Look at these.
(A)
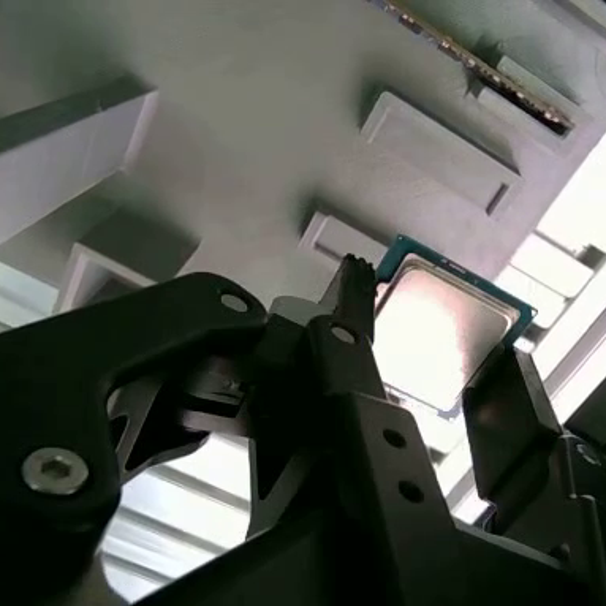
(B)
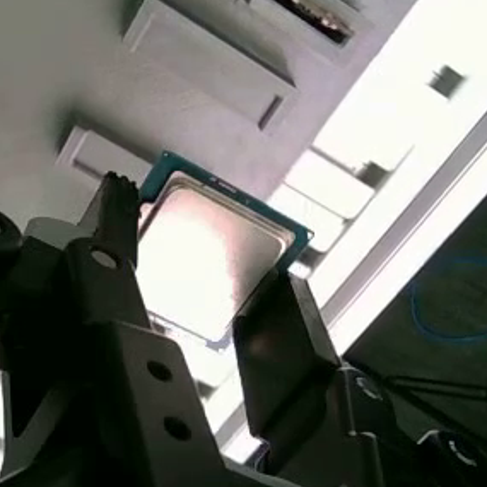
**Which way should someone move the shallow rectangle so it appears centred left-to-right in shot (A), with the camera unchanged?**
left

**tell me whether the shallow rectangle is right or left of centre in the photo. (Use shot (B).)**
left

